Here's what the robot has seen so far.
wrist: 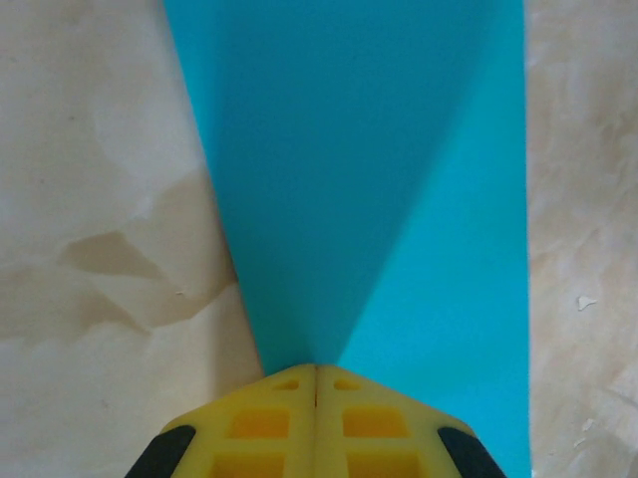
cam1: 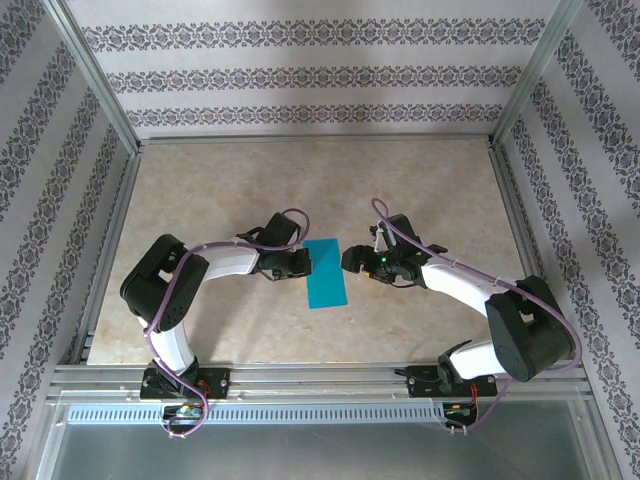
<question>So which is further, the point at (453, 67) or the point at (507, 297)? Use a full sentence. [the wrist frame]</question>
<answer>Between the point at (507, 297) and the point at (453, 67), the one that lies farther from the camera is the point at (507, 297).</answer>
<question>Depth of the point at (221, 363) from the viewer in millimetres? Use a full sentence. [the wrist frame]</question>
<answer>The z-distance from the camera to the point at (221, 363) is 82mm.</answer>
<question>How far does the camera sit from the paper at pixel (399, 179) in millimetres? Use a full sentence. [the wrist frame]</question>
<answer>The paper at pixel (399, 179) lies at roughly 97mm from the camera.</answer>
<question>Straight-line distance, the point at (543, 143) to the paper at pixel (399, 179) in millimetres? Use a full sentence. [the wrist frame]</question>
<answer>The 3D distance between the point at (543, 143) and the paper at pixel (399, 179) comes to 62mm.</answer>
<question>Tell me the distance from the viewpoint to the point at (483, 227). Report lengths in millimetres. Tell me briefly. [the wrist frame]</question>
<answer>The camera is separated from the point at (483, 227) by 118mm.</answer>
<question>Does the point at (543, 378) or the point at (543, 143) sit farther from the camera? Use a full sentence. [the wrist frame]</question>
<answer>Between the point at (543, 143) and the point at (543, 378), the one that lies farther from the camera is the point at (543, 378).</answer>
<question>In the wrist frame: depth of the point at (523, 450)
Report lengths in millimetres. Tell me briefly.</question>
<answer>The point at (523, 450) sits 158mm from the camera.</answer>
